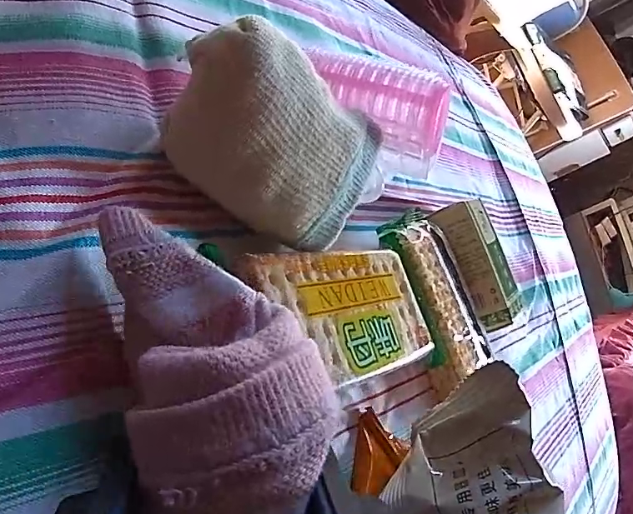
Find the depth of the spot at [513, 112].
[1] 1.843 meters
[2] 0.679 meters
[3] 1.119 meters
[1] 1.843 meters
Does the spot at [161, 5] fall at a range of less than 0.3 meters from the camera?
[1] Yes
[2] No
[1] Yes
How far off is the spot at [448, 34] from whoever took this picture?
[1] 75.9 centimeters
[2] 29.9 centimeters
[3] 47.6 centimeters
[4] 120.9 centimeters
[3] 47.6 centimeters
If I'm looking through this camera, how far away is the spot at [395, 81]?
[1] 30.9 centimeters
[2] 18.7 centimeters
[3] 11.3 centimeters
[2] 18.7 centimeters
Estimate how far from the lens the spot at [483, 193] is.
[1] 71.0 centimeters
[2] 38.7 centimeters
[2] 38.7 centimeters
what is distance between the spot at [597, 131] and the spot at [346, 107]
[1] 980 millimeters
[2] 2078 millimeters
[2] 2078 millimeters
